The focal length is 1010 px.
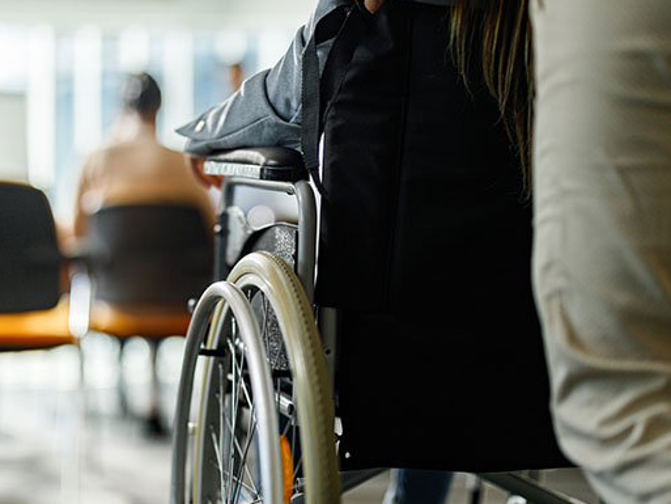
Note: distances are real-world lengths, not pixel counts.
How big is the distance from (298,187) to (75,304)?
13.9 feet

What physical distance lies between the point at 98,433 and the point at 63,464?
1.64ft

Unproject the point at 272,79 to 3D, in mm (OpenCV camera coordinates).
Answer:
(-76, -208, 1215)

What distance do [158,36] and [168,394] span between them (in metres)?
4.95

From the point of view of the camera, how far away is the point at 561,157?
2.53 feet

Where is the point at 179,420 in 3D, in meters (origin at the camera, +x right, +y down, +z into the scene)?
(-0.20, 0.22, 1.32)

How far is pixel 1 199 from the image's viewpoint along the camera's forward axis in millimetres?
2803

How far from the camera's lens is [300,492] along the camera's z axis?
3.85 feet

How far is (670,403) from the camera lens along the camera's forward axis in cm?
74

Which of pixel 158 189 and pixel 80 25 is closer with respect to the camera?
pixel 158 189

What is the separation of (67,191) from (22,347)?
5.99 m

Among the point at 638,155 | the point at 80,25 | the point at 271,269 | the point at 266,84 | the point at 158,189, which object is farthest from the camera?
the point at 80,25

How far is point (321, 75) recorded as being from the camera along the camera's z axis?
109 cm

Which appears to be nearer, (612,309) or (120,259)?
(612,309)

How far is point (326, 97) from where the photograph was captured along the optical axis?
42.9 inches

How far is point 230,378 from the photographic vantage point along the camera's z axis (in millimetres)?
1234

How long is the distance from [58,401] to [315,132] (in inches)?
137

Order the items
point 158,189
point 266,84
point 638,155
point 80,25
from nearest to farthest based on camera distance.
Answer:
point 638,155 → point 266,84 → point 158,189 → point 80,25

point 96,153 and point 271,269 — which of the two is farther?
point 96,153

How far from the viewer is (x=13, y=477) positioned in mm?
2885

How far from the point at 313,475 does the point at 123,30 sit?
800 cm

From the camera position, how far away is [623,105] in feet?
2.44

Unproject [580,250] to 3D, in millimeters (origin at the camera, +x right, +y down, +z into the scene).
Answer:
(179, -1, 759)
